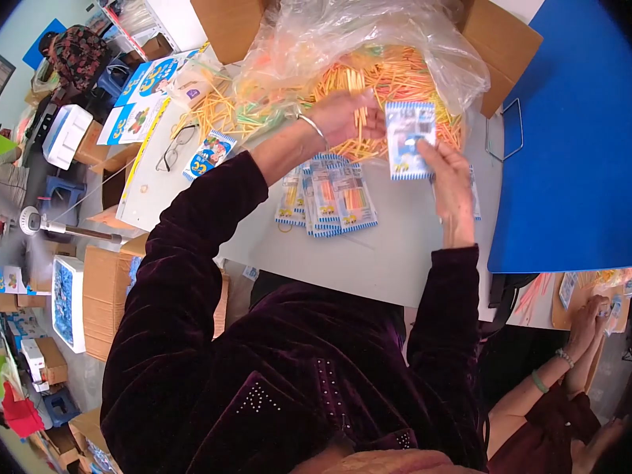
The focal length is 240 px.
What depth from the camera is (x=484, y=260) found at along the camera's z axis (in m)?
0.356

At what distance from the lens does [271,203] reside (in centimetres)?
40.0

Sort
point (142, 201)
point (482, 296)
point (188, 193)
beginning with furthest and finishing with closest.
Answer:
point (142, 201) → point (482, 296) → point (188, 193)

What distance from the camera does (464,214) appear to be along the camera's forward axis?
0.861 feet

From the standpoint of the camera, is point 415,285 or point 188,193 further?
point 415,285

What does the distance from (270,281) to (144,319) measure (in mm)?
403

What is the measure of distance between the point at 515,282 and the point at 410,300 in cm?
24.0

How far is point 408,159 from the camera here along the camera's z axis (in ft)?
0.984

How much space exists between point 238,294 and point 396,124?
98.9 cm

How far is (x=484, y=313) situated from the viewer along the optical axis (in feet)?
1.130

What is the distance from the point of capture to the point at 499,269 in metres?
0.346

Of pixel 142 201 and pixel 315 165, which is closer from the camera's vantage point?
pixel 315 165

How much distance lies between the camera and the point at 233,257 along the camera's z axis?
1.284ft

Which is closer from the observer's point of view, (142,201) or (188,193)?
(188,193)

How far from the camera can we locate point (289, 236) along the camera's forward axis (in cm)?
39.2

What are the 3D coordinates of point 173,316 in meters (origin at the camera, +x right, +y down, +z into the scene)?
(-0.141, 0.079, 0.201)

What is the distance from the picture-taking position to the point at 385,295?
1.207ft

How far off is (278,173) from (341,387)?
0.834 ft

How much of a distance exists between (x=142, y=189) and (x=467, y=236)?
0.614 m

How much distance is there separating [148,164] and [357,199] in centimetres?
46.7

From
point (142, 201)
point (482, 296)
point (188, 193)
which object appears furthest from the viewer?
point (142, 201)

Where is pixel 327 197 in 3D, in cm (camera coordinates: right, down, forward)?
(1.7, -5.8, 35.2)

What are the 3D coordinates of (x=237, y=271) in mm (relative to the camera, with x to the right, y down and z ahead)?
(-359, 158, 1061)
